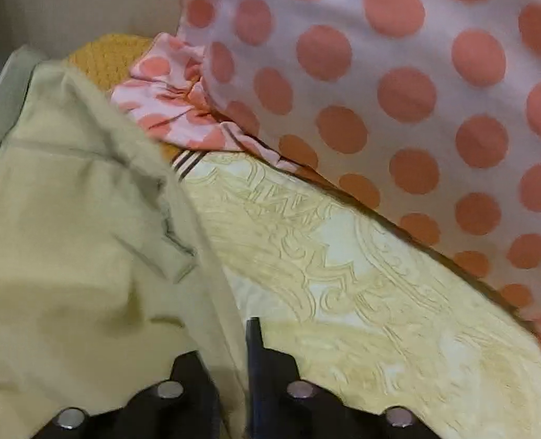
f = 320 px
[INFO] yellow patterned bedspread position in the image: (368, 305)
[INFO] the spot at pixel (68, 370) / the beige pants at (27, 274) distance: 52 millimetres
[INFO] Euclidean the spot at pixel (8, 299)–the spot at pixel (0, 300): 5 millimetres
